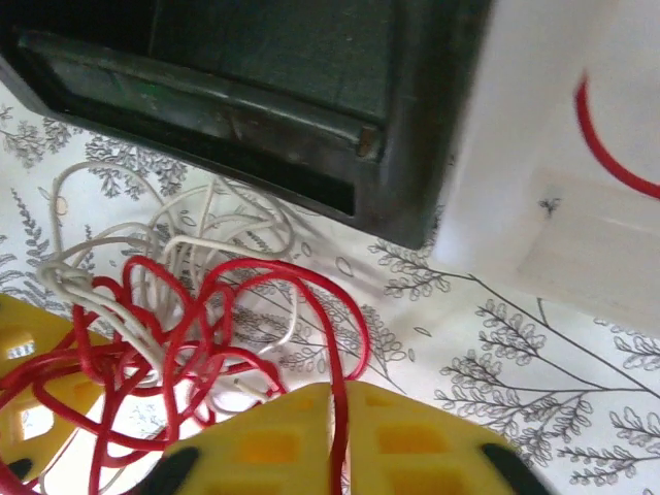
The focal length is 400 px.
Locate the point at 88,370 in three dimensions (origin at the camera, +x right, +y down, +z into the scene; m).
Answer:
(-0.069, 0.035, 0.112)

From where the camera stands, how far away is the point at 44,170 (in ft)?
0.519

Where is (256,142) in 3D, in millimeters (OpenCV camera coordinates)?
(-16, -22, 83)

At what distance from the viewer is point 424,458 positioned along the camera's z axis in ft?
0.197

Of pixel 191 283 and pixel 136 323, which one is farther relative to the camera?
pixel 191 283

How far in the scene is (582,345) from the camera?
0.102 m

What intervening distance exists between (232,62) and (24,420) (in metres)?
0.120

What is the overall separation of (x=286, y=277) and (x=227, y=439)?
0.060 m

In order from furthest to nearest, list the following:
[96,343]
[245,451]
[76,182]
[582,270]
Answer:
[76,182], [96,343], [582,270], [245,451]

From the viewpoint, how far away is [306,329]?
0.418 feet

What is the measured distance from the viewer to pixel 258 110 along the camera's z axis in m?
0.075

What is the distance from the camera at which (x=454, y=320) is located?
11.2 centimetres

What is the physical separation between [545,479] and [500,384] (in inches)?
1.12

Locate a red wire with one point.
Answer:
(608,156)

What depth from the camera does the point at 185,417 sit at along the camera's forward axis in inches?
4.93

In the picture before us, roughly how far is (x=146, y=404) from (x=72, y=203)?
83mm

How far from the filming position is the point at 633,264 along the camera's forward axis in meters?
0.096

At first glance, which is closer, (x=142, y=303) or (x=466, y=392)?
(x=466, y=392)
